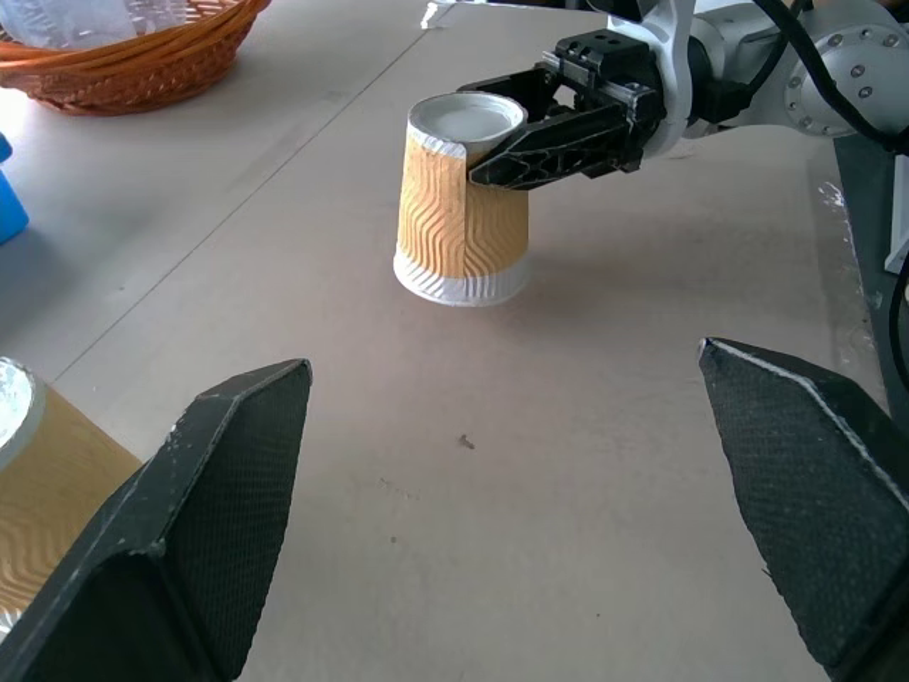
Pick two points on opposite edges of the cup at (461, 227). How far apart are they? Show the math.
Real size ≈ 10.5 cm
Opposite edges: (461, 93), (461, 304)
Size in the image = 304 − 93 = 211 px
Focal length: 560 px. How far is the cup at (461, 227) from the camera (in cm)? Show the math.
Distance from the camera = focal length × real size ÷ size in the image = 560 × 10.5 ÷ 211 = 27.9 cm
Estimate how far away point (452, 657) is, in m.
0.195
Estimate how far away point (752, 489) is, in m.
0.085
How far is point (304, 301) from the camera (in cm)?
32.2
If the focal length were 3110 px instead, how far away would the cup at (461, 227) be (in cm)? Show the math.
Distance from the camera = focal length × real size ÷ size in the image = 3110 × 10.5 ÷ 211 = 154.8 cm
